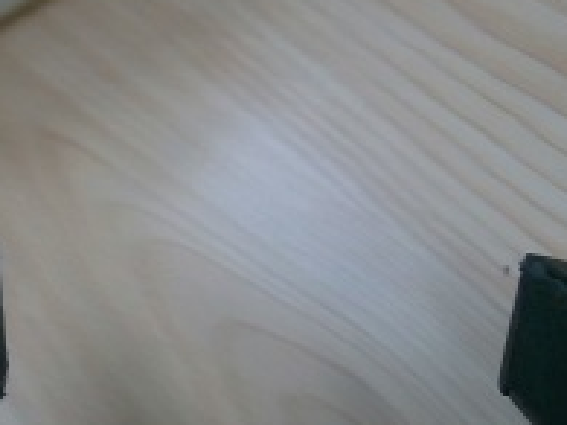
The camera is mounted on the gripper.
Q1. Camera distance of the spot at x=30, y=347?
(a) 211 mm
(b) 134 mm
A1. (b) 134 mm

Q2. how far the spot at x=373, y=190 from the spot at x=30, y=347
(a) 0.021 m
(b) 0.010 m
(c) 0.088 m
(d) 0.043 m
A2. (c) 0.088 m

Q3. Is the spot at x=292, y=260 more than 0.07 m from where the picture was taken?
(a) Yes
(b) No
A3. (a) Yes

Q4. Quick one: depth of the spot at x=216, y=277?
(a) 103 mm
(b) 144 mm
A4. (b) 144 mm

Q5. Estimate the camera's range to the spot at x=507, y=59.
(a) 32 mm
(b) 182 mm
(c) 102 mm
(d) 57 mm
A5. (b) 182 mm

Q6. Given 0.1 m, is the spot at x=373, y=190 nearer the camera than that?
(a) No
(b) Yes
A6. (a) No

